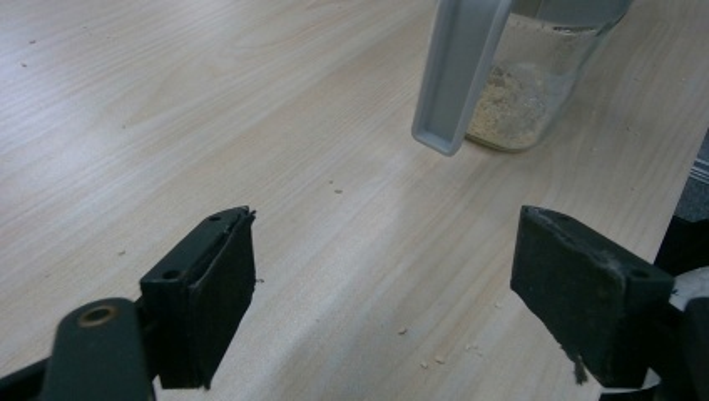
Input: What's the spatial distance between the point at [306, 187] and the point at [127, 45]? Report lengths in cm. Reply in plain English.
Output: distance from the point at [306, 187] to the point at [127, 45] is roughly 17.6 centimeters
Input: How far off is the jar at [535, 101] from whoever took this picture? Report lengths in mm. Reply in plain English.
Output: The z-distance from the camera to the jar at [535, 101] is 160 millimeters.
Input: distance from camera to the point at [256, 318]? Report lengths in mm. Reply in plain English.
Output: Along the camera's viewing axis, the point at [256, 318] is 137 millimeters out.
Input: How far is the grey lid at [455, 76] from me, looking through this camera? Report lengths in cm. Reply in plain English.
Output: In camera coordinates, the grey lid at [455, 76] has a depth of 13.5 centimeters.
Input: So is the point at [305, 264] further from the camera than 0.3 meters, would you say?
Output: No.
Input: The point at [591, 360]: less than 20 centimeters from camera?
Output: Yes.
